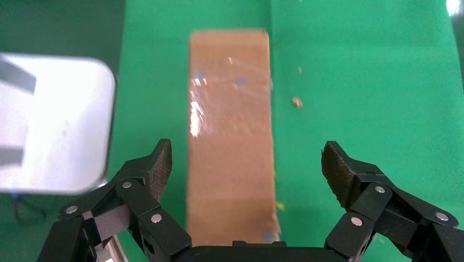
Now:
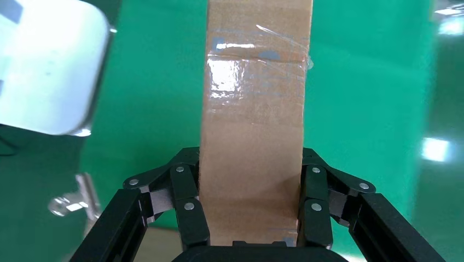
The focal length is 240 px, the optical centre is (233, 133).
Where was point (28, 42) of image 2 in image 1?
[44, 108]
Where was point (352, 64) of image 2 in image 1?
[368, 60]
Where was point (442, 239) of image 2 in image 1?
out of view
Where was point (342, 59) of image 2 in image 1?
[355, 57]
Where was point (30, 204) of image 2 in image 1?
out of view
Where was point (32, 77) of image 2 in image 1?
[50, 140]
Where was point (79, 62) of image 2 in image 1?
[92, 116]
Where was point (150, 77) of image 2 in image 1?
[163, 117]
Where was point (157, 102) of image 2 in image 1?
[173, 140]
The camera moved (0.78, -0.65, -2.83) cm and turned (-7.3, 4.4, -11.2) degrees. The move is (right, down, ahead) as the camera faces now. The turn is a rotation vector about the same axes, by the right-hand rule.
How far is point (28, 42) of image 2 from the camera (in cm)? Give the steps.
In image 1: (44, 108)
Lens distortion: small
Without the rotation = (44, 108) rotated by (7.3, -4.4, 11.2) degrees = (18, 32)
Disparity in x = 18 - 28 = -10 px
Pixels from centre = 18 - 233 = -215 px
Depth = (focal length · move right - pixels from centre · move ahead) / disparity = (240 · 0.78 - (-215) · (-2.83)) / (-10) = (187.2 - 608.45) / (-10) = -421.25 / (-10) = 42.1 cm
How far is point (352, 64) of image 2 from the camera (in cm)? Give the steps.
In image 1: (368, 60)
Lens distortion: small
Without the rotation = (368, 60) rotated by (7.3, -4.4, 11.2) degrees = (364, 56)
Disparity in x = 364 - 352 = 12 px
Pixels from centre = 364 - 233 = 131 px
Depth = (focal length · move right - pixels from centre · move ahead) / disparity = (240 · 0.78 - 131 · (-2.83)) / 12 = (187.2 - (-370.73)) / 12 = 557.93 / 12 = 46.5 cm
